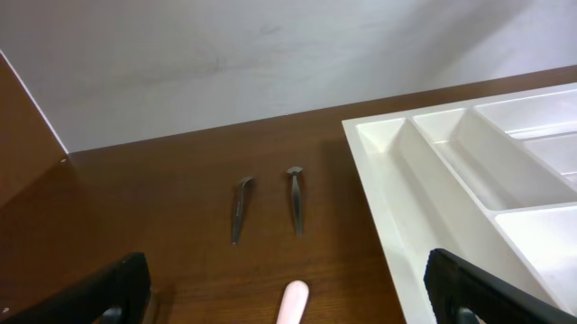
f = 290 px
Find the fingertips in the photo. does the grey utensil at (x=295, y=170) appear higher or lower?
higher
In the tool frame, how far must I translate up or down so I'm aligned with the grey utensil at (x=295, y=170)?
down by 12.8 cm
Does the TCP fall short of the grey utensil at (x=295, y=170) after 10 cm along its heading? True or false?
true
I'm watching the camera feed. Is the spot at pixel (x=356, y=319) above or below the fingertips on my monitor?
below
